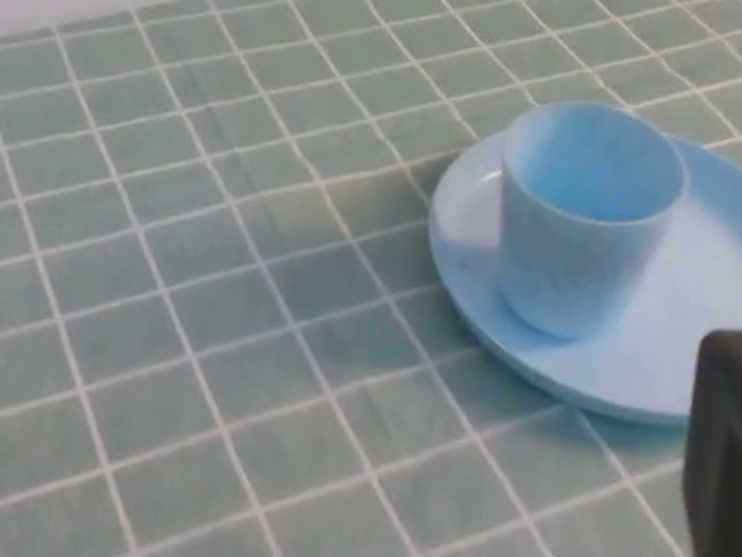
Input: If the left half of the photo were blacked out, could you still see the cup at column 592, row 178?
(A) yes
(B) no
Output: A
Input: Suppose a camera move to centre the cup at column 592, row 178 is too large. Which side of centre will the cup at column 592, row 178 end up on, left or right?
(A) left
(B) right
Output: A
